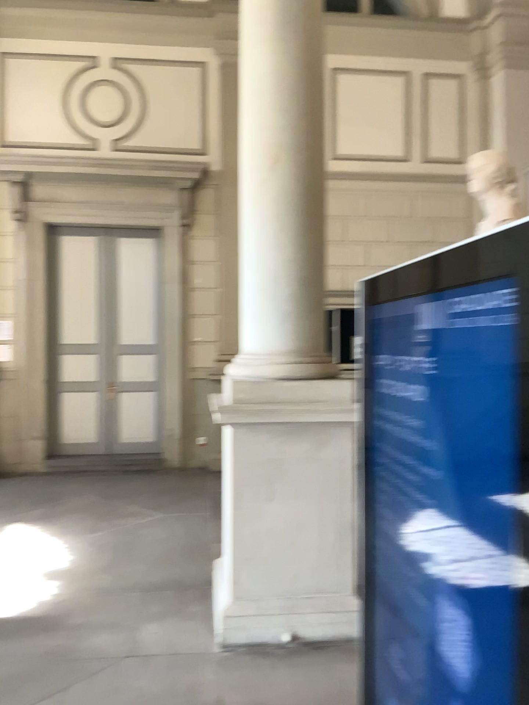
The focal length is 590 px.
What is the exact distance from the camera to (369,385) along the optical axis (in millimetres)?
1268

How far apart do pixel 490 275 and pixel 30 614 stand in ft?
12.2

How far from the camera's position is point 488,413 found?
0.79 meters

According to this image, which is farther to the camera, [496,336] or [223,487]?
[223,487]

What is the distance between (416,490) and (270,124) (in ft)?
9.33

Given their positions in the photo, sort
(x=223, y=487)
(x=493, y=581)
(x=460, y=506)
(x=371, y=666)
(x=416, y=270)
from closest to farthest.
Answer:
(x=493, y=581) → (x=460, y=506) → (x=416, y=270) → (x=371, y=666) → (x=223, y=487)

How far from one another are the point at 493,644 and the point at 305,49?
3468 millimetres

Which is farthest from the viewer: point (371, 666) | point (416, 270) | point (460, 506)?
point (371, 666)

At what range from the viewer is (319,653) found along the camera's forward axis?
3172mm

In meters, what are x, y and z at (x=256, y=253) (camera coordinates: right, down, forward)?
(-0.04, -0.53, 3.40)

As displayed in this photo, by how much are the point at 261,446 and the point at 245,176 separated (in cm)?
156

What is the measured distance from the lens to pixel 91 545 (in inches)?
186

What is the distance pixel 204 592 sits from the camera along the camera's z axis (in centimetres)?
393

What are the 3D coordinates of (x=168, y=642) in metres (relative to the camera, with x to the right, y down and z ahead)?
(-0.53, 1.65, 3.27)

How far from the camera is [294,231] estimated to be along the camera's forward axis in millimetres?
3439

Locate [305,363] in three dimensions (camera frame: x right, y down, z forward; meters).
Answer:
(0.25, 0.11, 3.43)

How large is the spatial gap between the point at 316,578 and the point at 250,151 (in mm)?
2471

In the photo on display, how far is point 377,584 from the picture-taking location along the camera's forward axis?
1.21 metres

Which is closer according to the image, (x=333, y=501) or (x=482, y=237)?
(x=482, y=237)

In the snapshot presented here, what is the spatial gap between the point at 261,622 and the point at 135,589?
1.09m

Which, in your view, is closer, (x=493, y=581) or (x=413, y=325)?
(x=493, y=581)

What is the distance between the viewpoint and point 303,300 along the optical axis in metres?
3.45

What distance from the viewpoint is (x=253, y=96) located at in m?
3.41
